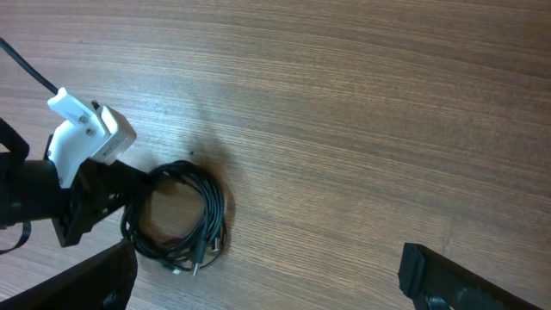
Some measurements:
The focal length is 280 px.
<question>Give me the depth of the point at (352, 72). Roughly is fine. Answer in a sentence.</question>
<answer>Looking through the camera, the point at (352, 72) is about 33 cm away.</answer>
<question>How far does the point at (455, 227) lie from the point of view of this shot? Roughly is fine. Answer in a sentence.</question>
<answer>The range from the camera to the point at (455, 227) is 28 cm.</answer>
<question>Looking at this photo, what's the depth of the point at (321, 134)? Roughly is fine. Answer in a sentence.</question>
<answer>In this image, the depth of the point at (321, 134) is roughly 33 cm.</answer>
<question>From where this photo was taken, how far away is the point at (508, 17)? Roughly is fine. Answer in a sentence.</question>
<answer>The picture puts the point at (508, 17) at a depth of 31 cm.</answer>
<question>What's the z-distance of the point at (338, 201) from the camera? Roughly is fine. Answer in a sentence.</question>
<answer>The picture puts the point at (338, 201) at a depth of 31 cm.</answer>
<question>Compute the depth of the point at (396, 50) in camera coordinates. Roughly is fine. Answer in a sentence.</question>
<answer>Along the camera's viewing axis, the point at (396, 50) is 32 cm out.</answer>
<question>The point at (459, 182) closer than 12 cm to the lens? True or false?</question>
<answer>False.</answer>
